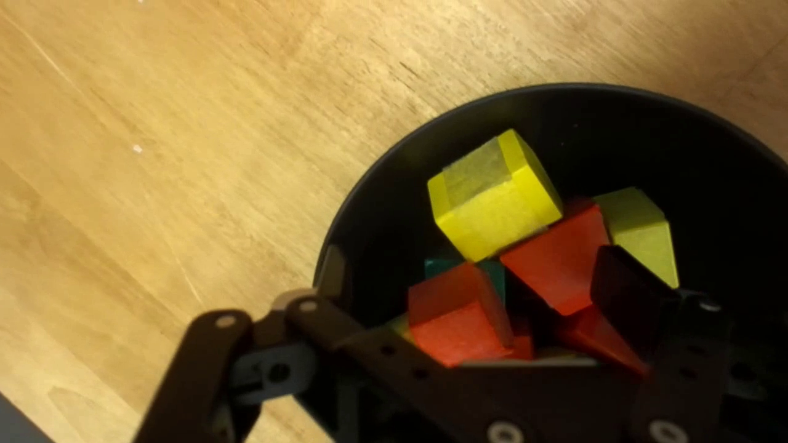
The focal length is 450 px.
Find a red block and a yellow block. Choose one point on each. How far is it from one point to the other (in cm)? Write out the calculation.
Red block: at (557, 258), depth ≈ 16.5 cm
Yellow block: at (496, 200), depth ≈ 15.9 cm
Gap in the image plane ≈ 3.2 cm
Depth gap = 16.5 - 15.9 = 0.6 cm
Total distance = √(gap in the image plane² + depth gap²) = √(3.2² + 0.6²) = 3.3 cm
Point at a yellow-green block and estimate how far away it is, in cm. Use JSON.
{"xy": [646, 243], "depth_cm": 16.2}
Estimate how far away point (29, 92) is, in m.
0.255
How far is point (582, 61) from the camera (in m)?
0.190
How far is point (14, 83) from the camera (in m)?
0.256
